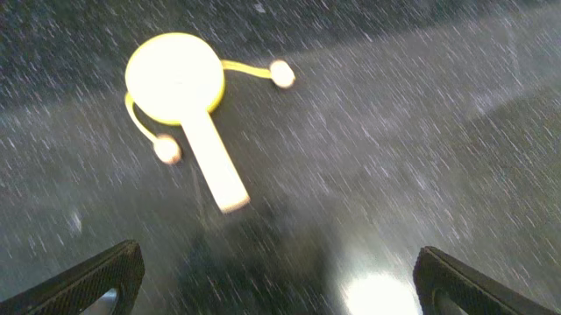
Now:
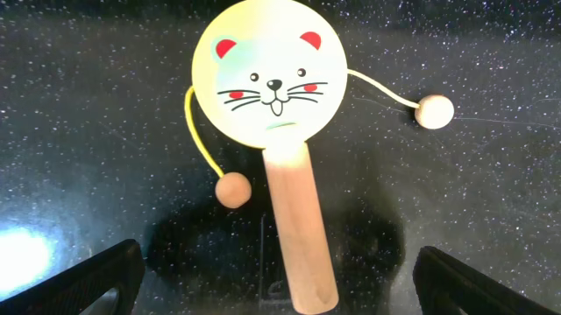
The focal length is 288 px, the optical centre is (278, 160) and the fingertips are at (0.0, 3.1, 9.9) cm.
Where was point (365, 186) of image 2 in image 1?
[256, 131]
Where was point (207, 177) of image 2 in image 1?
[150, 149]
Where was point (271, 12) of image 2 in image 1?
[164, 44]
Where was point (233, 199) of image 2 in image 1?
[167, 154]
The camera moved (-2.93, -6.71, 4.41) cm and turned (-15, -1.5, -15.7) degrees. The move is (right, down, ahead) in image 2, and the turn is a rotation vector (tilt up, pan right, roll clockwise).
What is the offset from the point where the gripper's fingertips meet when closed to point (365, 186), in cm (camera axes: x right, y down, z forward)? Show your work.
Same point in image 1: (256, 131)
Lens distortion: small
Without the rotation = (256, 131) rotated by (15, 1.5, 15.7) degrees = (282, 48)
Shift in y = 48 - 186 = -138 px
Pixels from centre = 48 - 160 = -112 px
Depth = (focal length × move down - pixels from centre × move ahead) / shift = (288 × (-6.71) - (-112) × 4.41) / (-138) = (-1932.48 - (-493.92)) / (-138) = -1438.56 / (-138) = 10.4 cm
Right of the camera = (x - centre x) × depth / focal length = (365 - 278) × 10.4 / 288 = 3.1 cm
Down from the camera = (y - centre y) × depth / focal length = (186 - 160) × 10.4 / 288 = 0.9 cm
Offset = (right, down, depth) - fingertips = (3.1, 0.9, 10.4) - (0.0, 3.1, 9.9) = (3.1, -2.2, 0.5) cm
Between the fingers? maybe
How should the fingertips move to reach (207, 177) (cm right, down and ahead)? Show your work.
Same point in image 1: (150, 149)
Lens distortion: small
Without the rotation = (150, 149) rotated by (15, 1.5, 15.7) degrees = (170, 37)
Shift in y = 37 - 177 = -140 px
Pixels from centre = 37 - 160 = -123 px
Depth = (focal length × move down - pixels from centre × move ahead) / shift = (288 × (-6.71) - (-123) × 4.41) / (-140) = (-1932.48 - (-542.43)) / (-140) = -1390.05 / (-140) = 9.9 cm
Right of the camera = (x - centre x) × depth / focal length = (207 - 278) × 9.9 / 288 = -2.4 cm
Down from the camera = (y - centre y) × depth / focal length = (177 - 160) × 9.9 / 288 = 0.6 cm
Offset = (right, down, depth) - fingertips = (-2.4, 0.6, 9.9) - (0.0, 3.1, 9.9) = (-2.4, -2.5, 0.0) cm
Between the fingers? no
